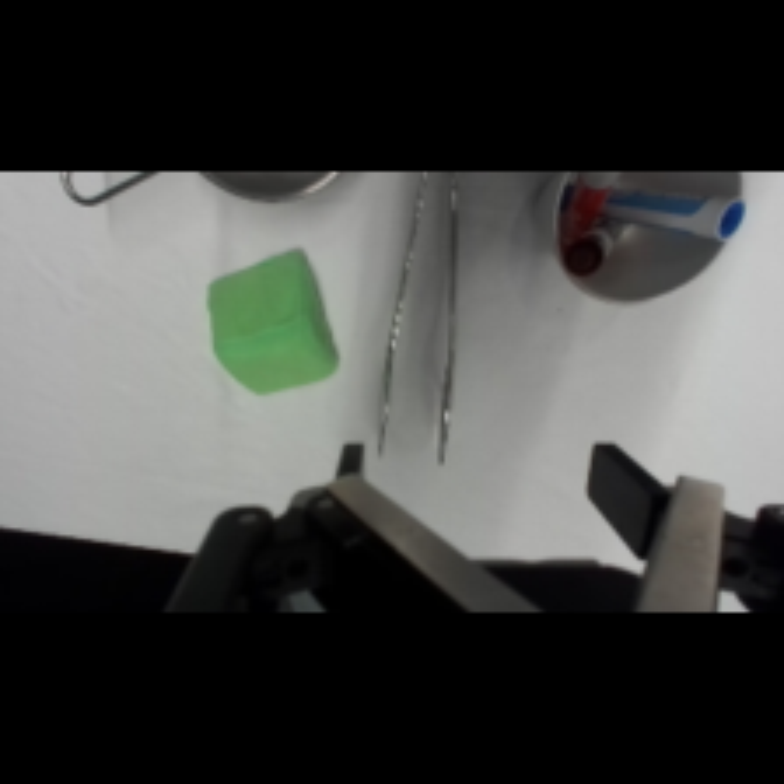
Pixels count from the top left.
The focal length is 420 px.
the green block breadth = 84 mm
